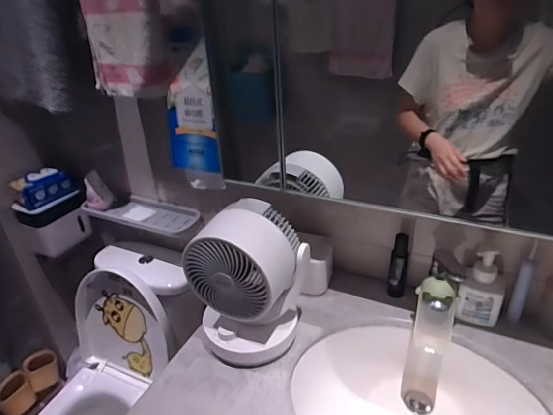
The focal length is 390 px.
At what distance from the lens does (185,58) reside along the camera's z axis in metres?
0.92

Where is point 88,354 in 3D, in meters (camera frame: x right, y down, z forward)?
(-0.705, 0.553, 1.476)

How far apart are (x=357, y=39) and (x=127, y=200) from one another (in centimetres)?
135.9

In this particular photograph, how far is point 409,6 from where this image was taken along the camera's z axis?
5.686 ft

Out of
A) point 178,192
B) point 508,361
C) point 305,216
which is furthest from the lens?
point 178,192

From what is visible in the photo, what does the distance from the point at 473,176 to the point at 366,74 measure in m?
0.93

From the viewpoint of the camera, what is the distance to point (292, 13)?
2.10m

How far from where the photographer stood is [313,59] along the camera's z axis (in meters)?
2.32

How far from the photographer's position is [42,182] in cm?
126.5

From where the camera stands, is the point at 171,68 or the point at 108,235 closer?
the point at 171,68

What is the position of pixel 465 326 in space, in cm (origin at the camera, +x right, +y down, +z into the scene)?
(41.3, 26.0, 85.7)

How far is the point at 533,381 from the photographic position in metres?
0.74

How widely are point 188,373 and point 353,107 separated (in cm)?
217.1

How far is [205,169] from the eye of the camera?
3.115 feet

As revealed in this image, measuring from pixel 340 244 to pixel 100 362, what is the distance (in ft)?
3.09

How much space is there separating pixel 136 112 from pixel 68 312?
851 mm

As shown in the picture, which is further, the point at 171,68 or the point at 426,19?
the point at 426,19

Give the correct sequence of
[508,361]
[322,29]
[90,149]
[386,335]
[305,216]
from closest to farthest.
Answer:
[508,361] → [386,335] → [305,216] → [90,149] → [322,29]

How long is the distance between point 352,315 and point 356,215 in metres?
0.30

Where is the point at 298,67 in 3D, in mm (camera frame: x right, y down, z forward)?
(129, -814, 2288)

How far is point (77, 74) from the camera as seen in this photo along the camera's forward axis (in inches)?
40.47

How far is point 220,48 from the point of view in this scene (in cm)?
188.6

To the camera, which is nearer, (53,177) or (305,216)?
(305,216)
